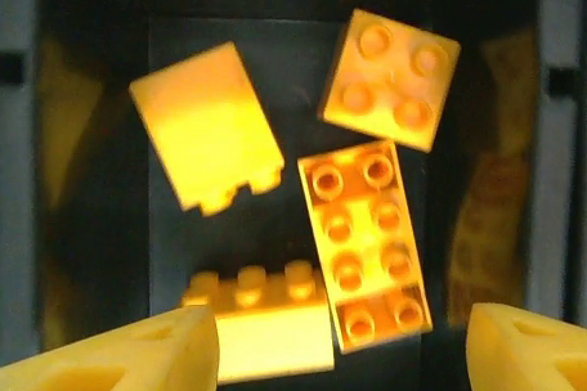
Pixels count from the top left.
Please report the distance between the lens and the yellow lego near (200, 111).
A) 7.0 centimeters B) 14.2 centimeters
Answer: B
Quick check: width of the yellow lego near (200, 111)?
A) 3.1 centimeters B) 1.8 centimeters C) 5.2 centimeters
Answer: A
